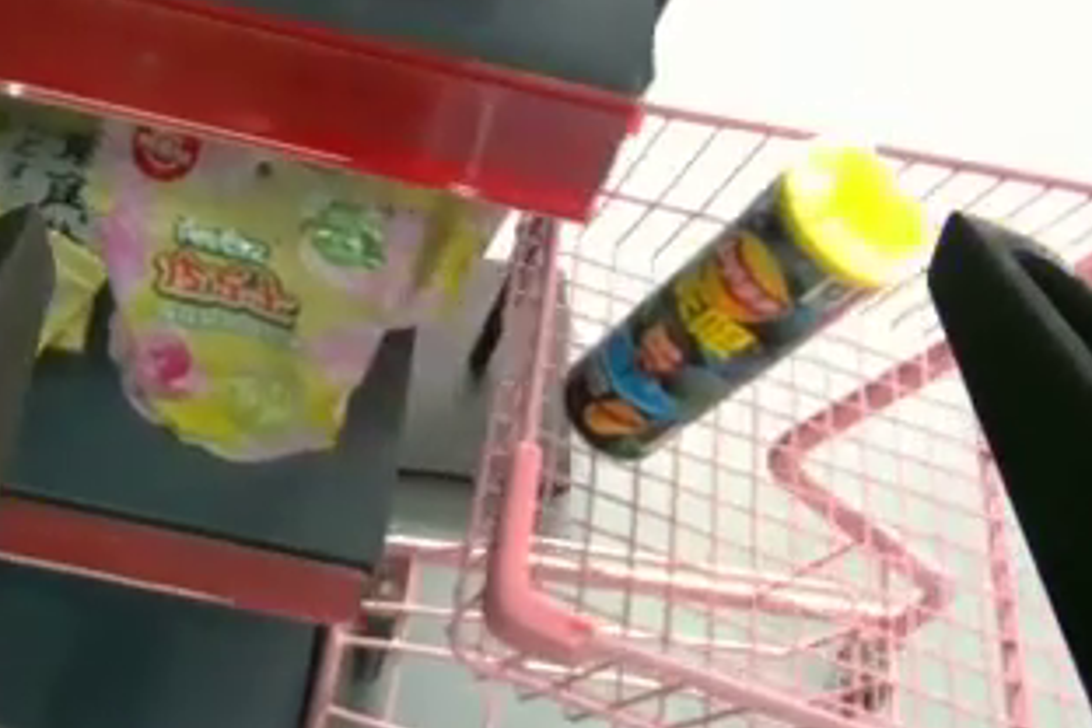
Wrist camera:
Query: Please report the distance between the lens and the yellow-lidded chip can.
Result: 51.2 cm.
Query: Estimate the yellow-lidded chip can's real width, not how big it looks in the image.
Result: 6.3 cm.
